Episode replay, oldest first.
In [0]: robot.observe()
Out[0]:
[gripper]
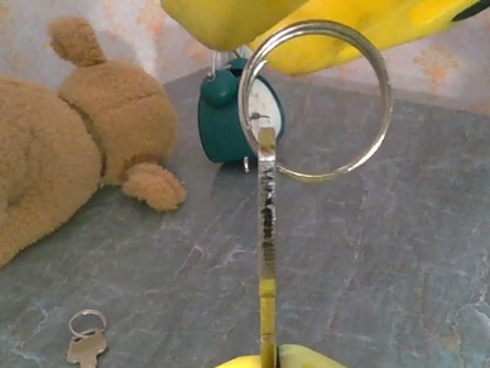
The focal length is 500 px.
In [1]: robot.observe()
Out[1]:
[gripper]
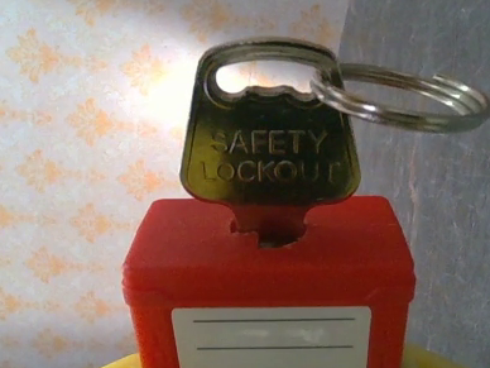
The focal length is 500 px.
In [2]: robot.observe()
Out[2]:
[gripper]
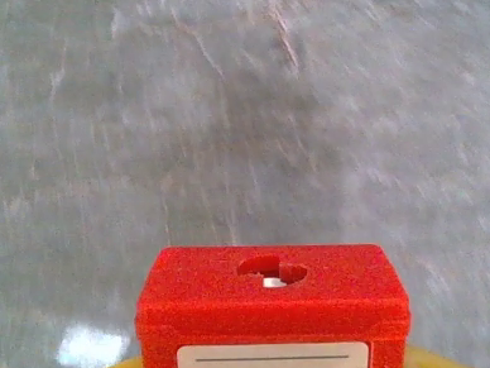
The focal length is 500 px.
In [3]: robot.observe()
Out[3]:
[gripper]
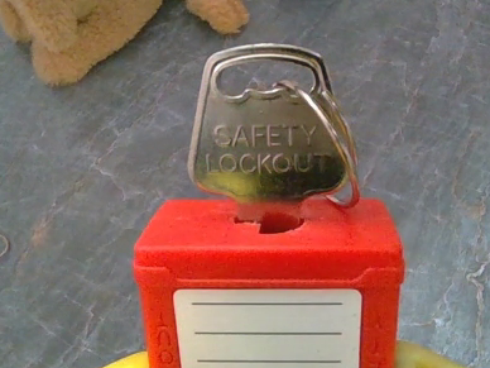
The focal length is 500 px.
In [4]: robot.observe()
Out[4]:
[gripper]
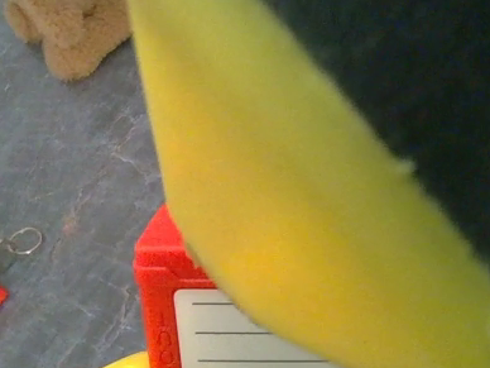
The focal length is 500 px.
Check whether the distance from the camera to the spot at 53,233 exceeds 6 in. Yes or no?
Yes.
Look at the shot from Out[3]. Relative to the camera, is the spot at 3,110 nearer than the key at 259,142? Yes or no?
No.
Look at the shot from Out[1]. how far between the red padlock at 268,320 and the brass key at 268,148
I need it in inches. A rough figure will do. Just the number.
1
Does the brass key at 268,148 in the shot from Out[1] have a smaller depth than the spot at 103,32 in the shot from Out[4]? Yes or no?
Yes.
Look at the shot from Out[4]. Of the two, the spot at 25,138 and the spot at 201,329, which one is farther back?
spot at 25,138
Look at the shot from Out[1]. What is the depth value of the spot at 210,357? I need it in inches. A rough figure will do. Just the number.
3
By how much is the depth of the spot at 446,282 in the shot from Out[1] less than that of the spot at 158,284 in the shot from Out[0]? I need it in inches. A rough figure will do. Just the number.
2
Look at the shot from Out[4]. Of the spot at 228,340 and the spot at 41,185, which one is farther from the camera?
spot at 41,185
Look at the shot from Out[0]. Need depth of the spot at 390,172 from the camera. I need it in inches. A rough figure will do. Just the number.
18
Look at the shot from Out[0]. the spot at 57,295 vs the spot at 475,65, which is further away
spot at 475,65
